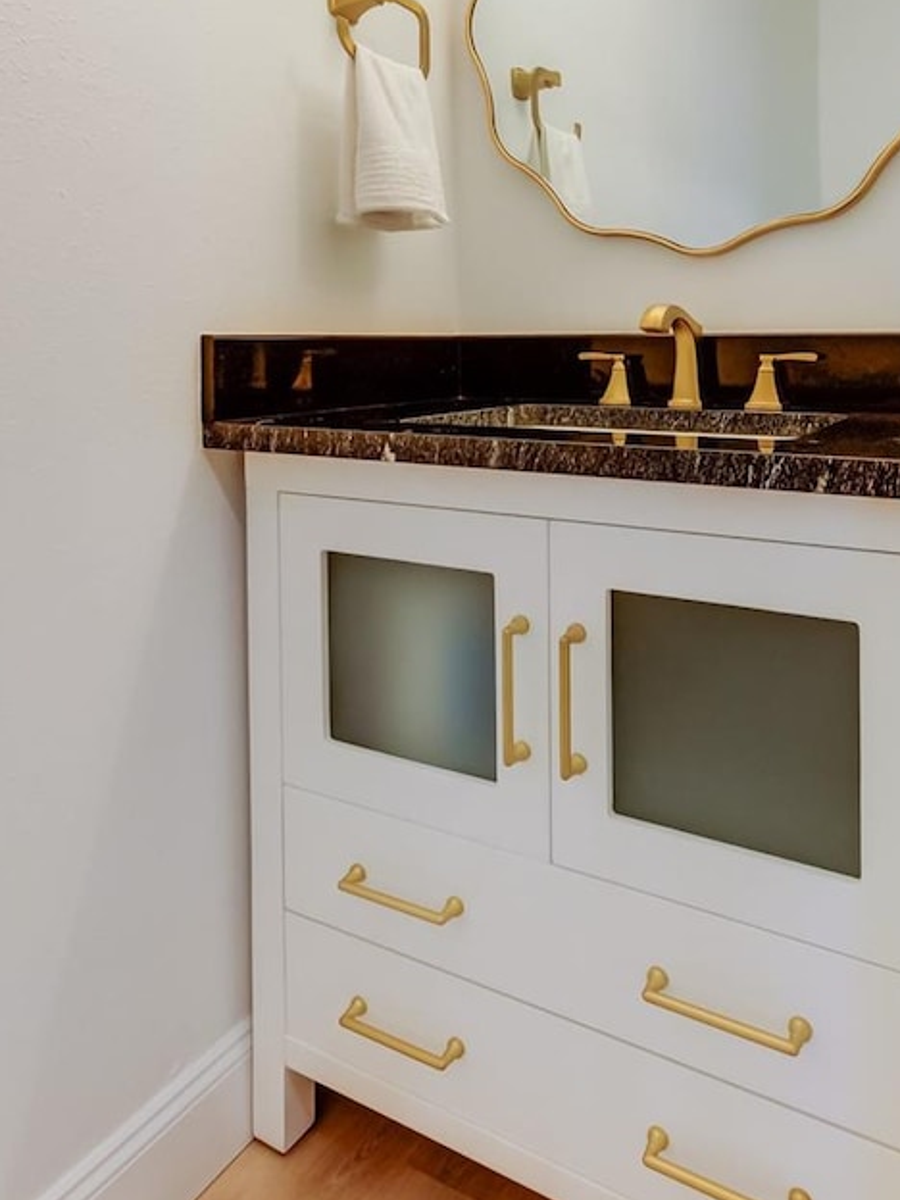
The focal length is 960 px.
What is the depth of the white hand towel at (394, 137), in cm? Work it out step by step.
Opposite edges: (402, 63), (393, 232)
Real size ≈ 23.4 cm
Size in pixels = √((402 − 393)² + (232 − 63)²) = 169 px
Depth = focal length × real size ÷ size in pixels = 960 × 23.4 ÷ 169 = 132.9 cm
